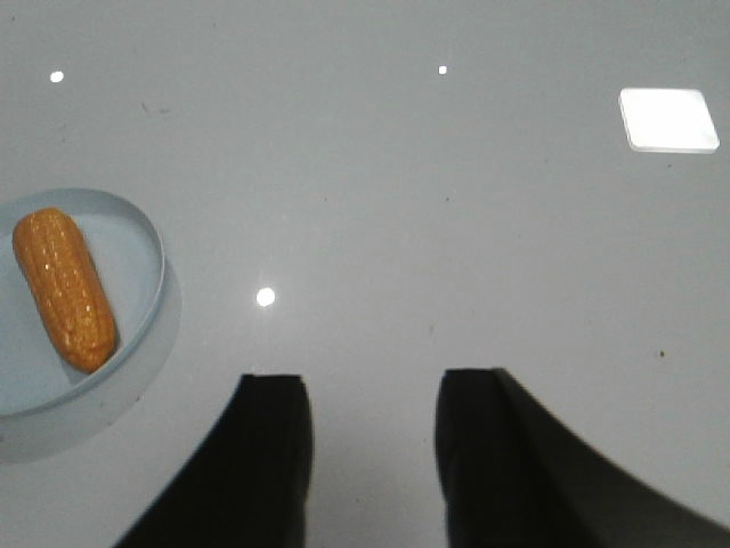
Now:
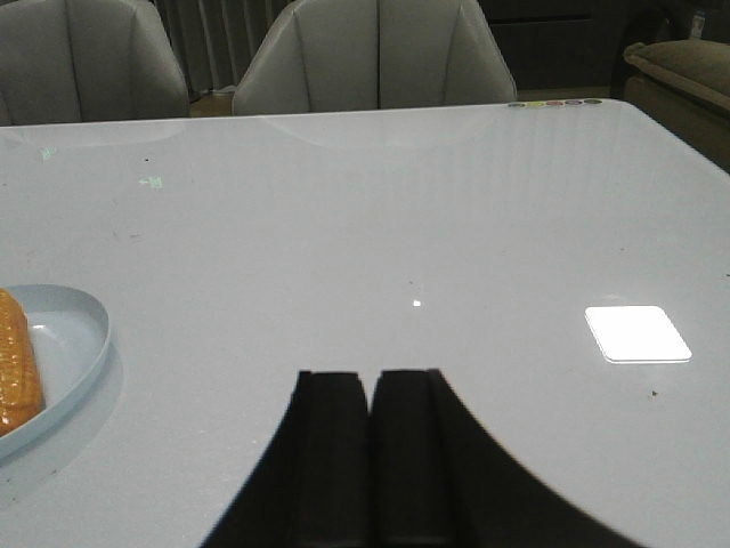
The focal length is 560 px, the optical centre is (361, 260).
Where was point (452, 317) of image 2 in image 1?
[487, 248]
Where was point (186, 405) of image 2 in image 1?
[241, 336]
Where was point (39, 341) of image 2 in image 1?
[95, 251]
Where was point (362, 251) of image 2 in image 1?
[400, 151]
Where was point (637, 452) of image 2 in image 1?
[636, 413]
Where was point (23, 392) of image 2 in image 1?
[99, 332]
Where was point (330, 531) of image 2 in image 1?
on the gripper
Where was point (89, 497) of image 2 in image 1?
[171, 424]
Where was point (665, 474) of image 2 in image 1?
[657, 437]
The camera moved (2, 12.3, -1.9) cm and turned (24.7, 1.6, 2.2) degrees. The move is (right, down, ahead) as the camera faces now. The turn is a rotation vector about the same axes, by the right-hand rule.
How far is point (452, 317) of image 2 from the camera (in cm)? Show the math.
In image 1: (487, 248)
Lens distortion: small
Without the rotation = (487, 248) rotated by (-24.7, -1.6, -2.2) degrees = (485, 497)
Shift in y = 497 - 317 = 180 px
Pixels from centre = 497 - 260 = 237 px
Depth = (focal length × move down - pixels from centre × move ahead) / shift = (560 × 12.3 - 237 × (-1.9)) / 180 = (6888 - (-450.3)) / 180 = 7338.3 / 180 = 40.8 cm
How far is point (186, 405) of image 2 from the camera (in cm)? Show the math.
In image 1: (241, 336)
Lens distortion: small
Without the rotation = (241, 336) rotated by (-24.7, -1.6, -2.2) degrees = (210, 624)
Shift in y = 624 - 405 = 219 px
Pixels from centre = 624 - 260 = 364 px
Depth = (focal length × move down - pixels from centre × move ahead) / shift = (560 × 12.3 - 364 × (-1.9)) / 219 = (6888 - (-691.6)) / 219 = 7579.6 / 219 = 34.6 cm
